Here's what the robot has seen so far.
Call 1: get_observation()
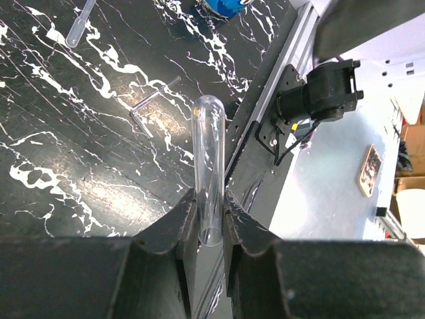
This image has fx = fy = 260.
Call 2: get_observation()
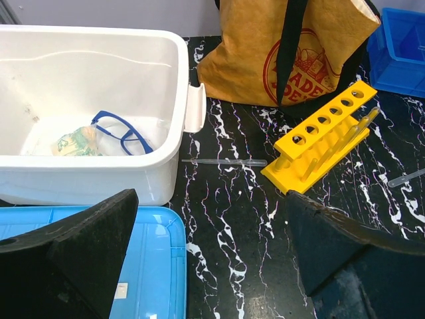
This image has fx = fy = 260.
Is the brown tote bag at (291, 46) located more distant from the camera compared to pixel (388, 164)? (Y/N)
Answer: N
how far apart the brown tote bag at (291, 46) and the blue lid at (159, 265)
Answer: 394 mm
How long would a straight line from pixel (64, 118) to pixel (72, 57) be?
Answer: 142 mm
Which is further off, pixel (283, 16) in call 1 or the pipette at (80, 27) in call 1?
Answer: pixel (283, 16) in call 1
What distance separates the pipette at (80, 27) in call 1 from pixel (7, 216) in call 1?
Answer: 225 mm
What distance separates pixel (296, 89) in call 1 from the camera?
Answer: 464 mm
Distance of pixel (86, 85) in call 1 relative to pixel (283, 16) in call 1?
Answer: 457 mm
